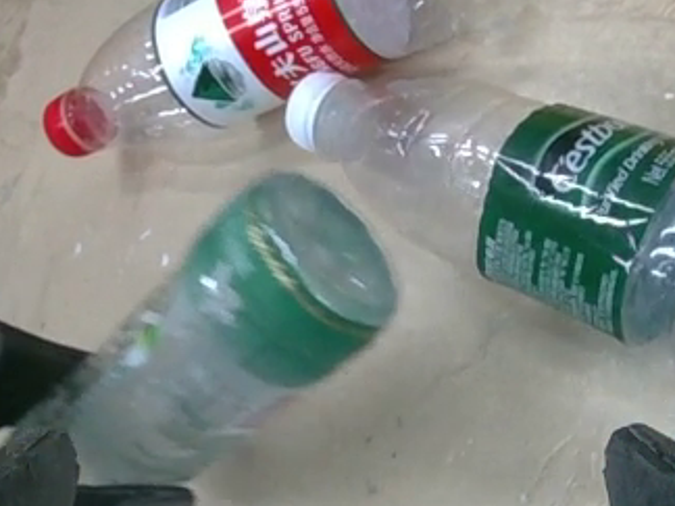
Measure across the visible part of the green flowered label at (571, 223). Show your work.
Actual size ≈ 5.9 cm
Opposite edges: (537, 299), (618, 121)
Size in pixels = √((618 - 537)² + (299 - 121)²) = 196 px
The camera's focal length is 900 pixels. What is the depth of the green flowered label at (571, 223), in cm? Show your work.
Depth = focal length · actual size / size in pixels = 900 · 5.9 / 196 = 27.1 cm
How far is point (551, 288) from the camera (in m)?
0.274
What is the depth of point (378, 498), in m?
0.365
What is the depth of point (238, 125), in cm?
40.3
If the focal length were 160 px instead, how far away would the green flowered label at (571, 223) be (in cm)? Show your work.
Depth = focal length · actual size / size in pixels = 160 · 5.9 / 196 = 4.8 cm
